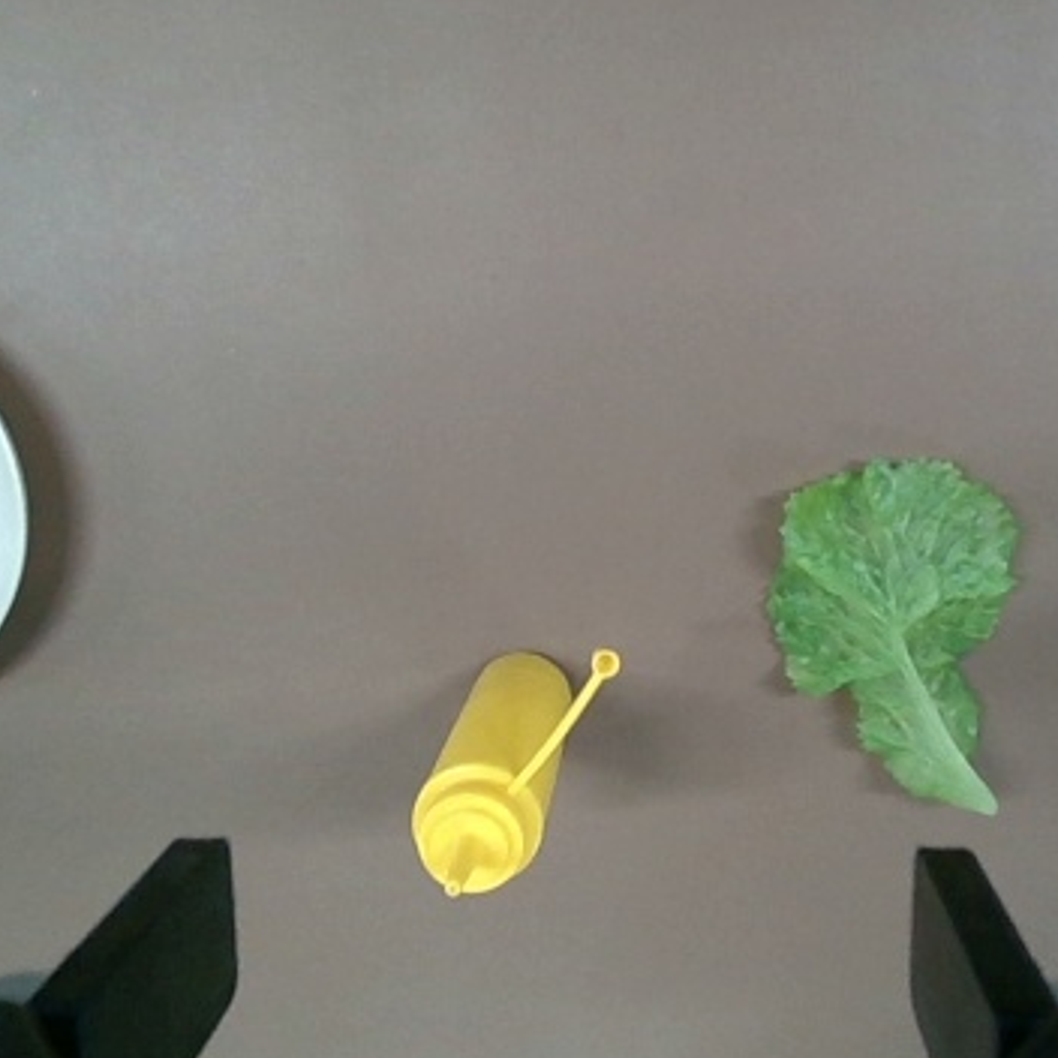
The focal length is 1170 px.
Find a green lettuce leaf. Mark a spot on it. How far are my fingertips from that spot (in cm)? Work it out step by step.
Where the fingertips would meet: pixel (584, 876), depth ≈ 16.4 cm
Green lettuce leaf: pixel (897, 569), depth ≈ 53.2 cm
Ahead = object depth - fingertip depth = 53.2 - 16.4 = 36.8 cm
Right of the fingertips ≈ 11.9 cm
Down from the fingertips ≈ -0.6 cm
Straight-line distance = √(ahead² + right² + down²) = √(36.8² + 11.9² + (-0.6)²) = 38.7 cm
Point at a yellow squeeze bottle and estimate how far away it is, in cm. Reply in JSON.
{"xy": [482, 807], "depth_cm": 41.0}
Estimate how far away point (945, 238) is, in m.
0.53
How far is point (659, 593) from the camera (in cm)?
55.1
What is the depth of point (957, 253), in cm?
52.8
